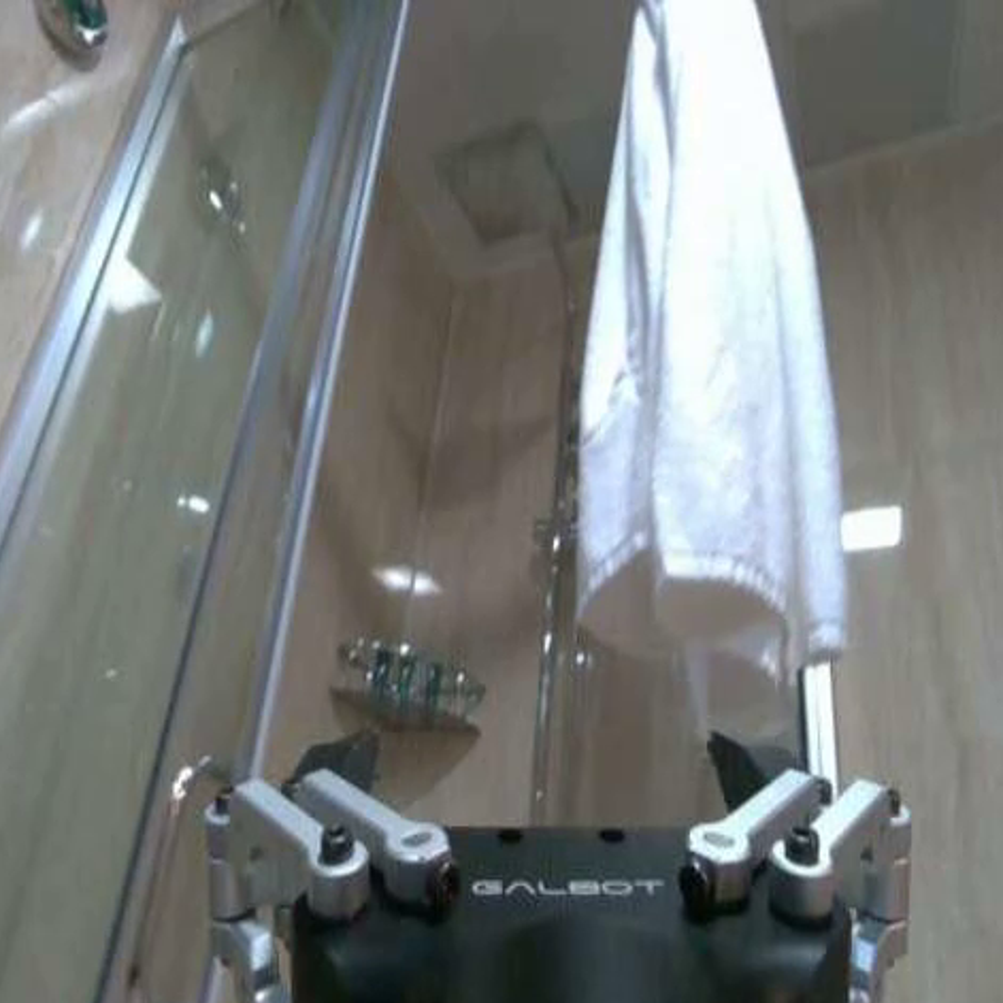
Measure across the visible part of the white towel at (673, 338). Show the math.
True size ≈ 23.5 cm
Endpoints: (588, 338), (823, 338)
Apparent size = 823 - 588 = 235 px
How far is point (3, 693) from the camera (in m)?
0.717
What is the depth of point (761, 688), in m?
0.554
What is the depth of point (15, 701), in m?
0.727
